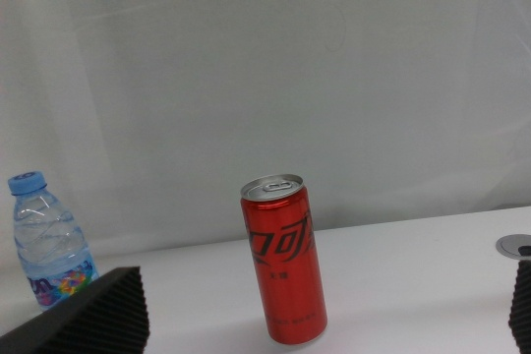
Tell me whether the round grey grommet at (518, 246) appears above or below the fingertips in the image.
above
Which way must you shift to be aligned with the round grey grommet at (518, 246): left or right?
right
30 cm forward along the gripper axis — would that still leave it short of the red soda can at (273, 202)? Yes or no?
no
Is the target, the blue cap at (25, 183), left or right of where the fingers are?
left
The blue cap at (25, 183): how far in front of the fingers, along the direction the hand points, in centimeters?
30.6 cm
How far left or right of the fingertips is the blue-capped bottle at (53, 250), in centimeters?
left: 27.2 cm
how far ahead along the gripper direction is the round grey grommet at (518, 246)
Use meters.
0.345 m
